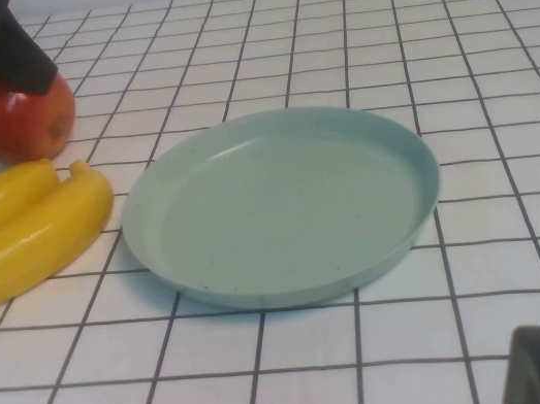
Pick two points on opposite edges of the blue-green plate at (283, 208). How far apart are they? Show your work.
Physical size ≈ 18.6 cm
Edges: (125, 232), (439, 184)
Size in pixels = sqrt((439 - 125)^2 + (232 - 184)^2) = 318 px
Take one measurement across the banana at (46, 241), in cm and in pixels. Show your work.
Physical size ≈ 3.9 cm
Edges: (22, 212), (66, 264)
Size in pixels = sqrt((66 - 22)^2 + (264 - 212)^2) = 68 px
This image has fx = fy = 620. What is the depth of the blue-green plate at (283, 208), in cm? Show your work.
Distance from the camera = focal length * physical size / size in pixels = 620 * 18.6 / 318 = 36.3 cm
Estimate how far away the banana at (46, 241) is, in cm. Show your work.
Distance from the camera = focal length * physical size / size in pixels = 620 * 3.9 / 68 = 35.6 cm
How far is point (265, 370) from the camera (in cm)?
29.6
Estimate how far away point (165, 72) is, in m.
0.571
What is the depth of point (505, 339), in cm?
29.1
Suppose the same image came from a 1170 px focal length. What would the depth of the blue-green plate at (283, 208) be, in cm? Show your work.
Distance from the camera = focal length * physical size / size in pixels = 1170 * 18.6 / 318 = 68.4 cm
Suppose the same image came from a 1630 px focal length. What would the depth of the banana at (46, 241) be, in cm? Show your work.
Distance from the camera = focal length * physical size / size in pixels = 1630 * 3.9 / 68 = 93.5 cm
